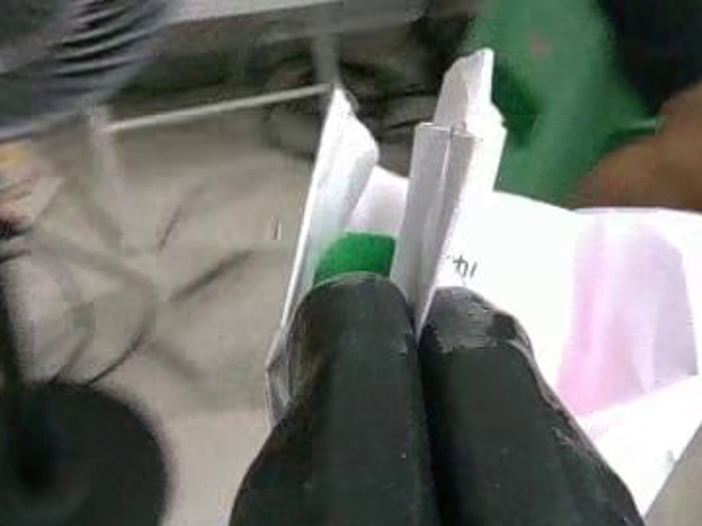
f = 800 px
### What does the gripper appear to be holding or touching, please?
White folded paper or thin card

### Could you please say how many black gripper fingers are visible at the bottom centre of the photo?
There are two black gripper fingers.

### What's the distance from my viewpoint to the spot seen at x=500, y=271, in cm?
approx. 12.5 cm

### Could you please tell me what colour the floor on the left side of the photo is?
Light grey or beige

